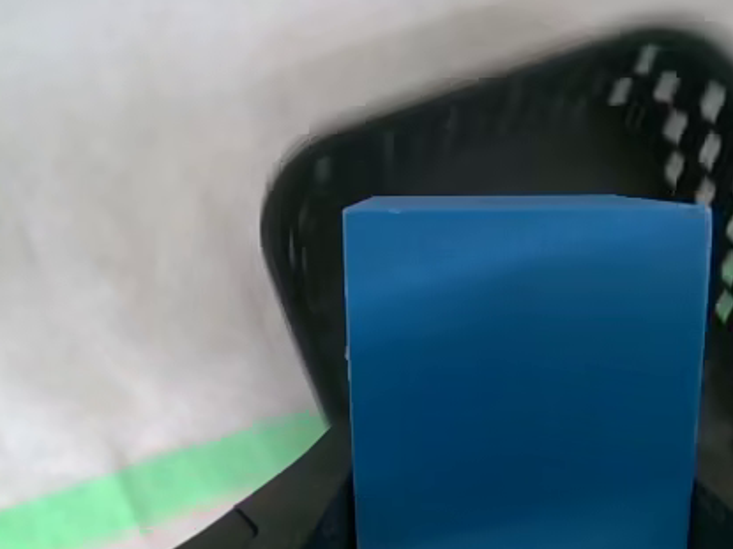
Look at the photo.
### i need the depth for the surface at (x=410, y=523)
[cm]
Roughly 7.9 cm.

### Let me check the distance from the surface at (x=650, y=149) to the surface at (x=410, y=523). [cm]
Roughly 18.9 cm.

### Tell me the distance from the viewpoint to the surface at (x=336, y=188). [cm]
Roughly 20.7 cm.

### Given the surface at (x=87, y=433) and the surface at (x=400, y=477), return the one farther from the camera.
The surface at (x=87, y=433).

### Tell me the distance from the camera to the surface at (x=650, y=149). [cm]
Roughly 22.9 cm.

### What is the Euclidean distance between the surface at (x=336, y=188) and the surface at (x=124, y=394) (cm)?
Roughly 9.5 cm.

